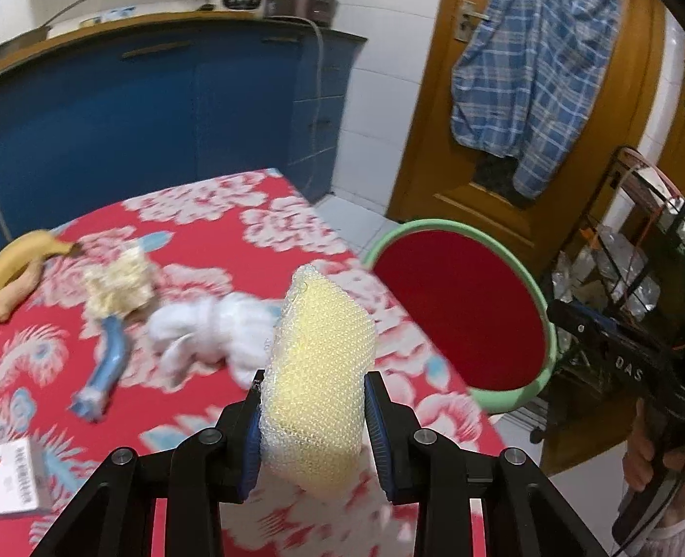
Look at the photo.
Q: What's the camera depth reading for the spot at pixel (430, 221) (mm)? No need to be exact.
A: 375
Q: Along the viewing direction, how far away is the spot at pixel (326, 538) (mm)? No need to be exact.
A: 117
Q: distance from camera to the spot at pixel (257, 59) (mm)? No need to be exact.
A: 611
